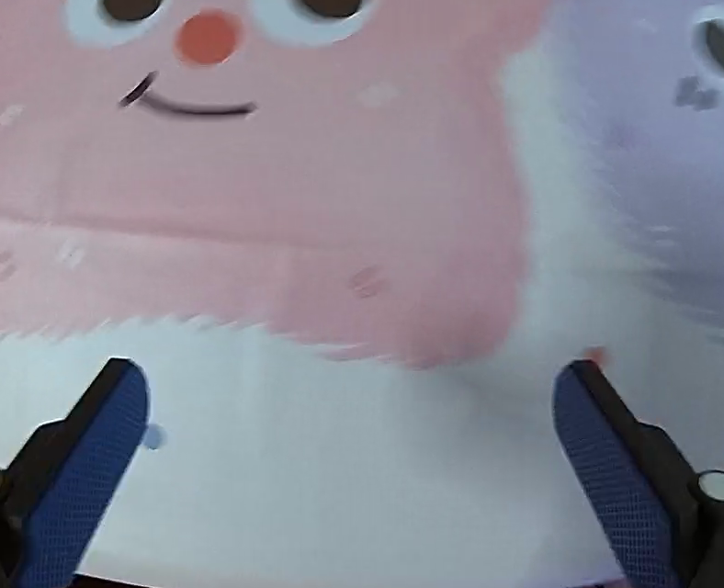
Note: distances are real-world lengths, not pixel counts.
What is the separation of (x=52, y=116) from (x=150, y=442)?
6.94 inches

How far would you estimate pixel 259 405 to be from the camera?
0.829ft

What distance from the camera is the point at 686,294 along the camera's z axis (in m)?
0.26

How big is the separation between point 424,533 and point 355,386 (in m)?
0.08

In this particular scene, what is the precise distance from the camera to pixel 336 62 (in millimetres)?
266

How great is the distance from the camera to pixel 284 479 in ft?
0.82

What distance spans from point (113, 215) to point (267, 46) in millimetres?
116

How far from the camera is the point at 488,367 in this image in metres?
0.26

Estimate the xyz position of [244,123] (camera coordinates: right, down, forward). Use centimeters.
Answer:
(-5.7, -8.2, 26.2)

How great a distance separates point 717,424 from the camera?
10.23 inches

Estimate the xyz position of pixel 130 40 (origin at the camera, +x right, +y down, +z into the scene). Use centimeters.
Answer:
(-12.5, -13.3, 26.4)

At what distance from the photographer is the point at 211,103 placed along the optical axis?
262 millimetres

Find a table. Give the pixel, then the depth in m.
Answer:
(347, 475), 0.252 m

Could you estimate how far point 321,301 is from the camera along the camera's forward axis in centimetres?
25.7

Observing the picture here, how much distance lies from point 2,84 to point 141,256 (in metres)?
0.14
